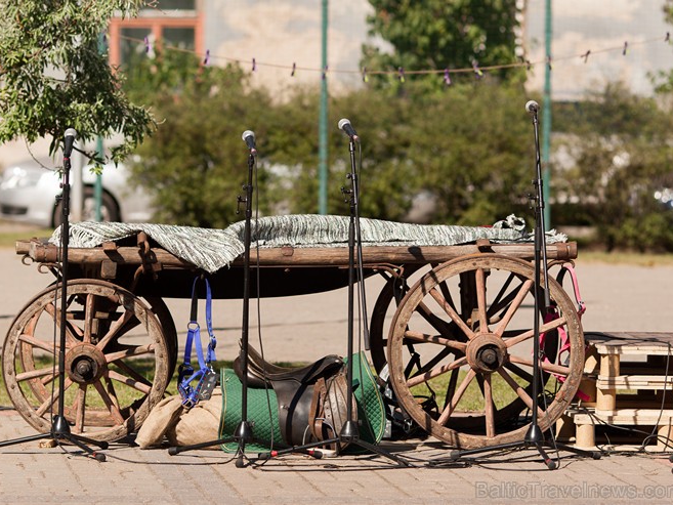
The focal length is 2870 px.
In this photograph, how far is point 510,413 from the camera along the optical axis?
1605cm

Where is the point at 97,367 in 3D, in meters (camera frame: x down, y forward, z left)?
(0.59, 14.72, 1.23)

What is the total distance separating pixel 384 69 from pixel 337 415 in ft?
137

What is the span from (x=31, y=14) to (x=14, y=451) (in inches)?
167

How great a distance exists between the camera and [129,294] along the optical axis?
575 inches

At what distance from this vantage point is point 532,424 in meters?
14.2

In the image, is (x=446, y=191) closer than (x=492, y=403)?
No

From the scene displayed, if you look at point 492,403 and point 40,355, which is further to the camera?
point 40,355

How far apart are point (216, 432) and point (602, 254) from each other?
28.5 meters

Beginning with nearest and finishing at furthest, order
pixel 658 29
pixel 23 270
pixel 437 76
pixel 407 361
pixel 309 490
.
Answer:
pixel 309 490 → pixel 407 361 → pixel 23 270 → pixel 437 76 → pixel 658 29

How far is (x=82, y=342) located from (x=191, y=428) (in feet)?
2.52

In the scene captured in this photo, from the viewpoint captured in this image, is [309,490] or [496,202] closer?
[309,490]

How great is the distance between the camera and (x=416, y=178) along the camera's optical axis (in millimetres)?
43348

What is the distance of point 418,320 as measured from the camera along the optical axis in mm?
25440

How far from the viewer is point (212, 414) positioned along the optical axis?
47.9 feet

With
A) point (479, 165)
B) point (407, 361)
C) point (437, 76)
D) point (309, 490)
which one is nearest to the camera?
point (309, 490)

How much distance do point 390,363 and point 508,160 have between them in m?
28.9

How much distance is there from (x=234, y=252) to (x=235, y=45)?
49764 mm

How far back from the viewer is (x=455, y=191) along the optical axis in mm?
43569

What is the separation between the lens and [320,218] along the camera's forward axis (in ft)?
49.0

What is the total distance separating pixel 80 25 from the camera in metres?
18.0

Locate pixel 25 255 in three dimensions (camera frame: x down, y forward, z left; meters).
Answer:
(0.02, 15.10, 1.64)

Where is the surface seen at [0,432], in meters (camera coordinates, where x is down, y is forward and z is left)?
(0.98, 15.52, 1.82)
